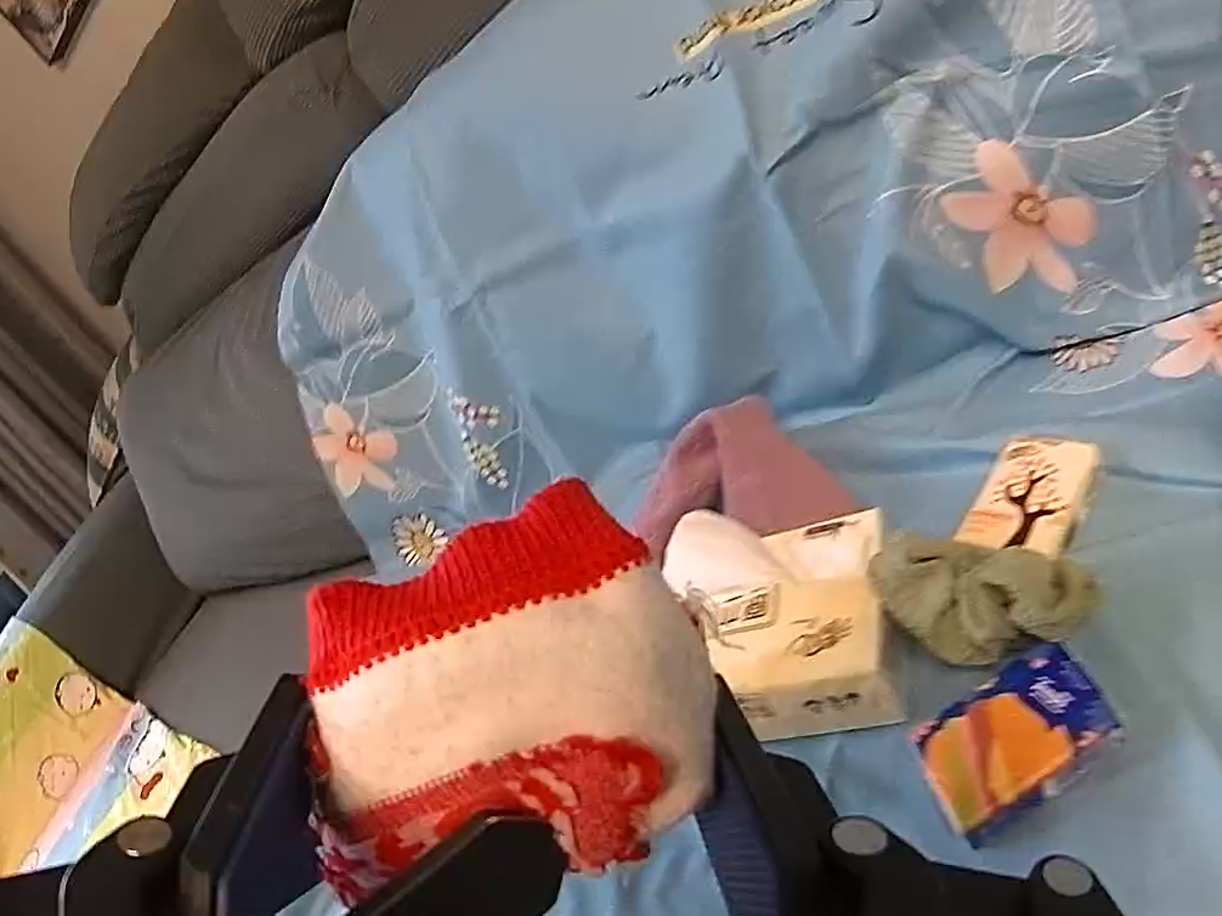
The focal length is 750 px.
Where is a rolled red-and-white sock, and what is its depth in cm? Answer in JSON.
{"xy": [505, 669], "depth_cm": 9.0}
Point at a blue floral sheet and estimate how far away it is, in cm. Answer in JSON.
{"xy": [748, 111], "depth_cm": 36.1}
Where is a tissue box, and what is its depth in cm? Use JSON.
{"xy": [797, 633], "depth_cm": 28.3}
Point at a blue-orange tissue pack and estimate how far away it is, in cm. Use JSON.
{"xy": [1022, 742], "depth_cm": 20.5}
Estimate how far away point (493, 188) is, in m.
0.498
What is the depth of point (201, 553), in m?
0.953
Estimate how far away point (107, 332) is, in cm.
159.3
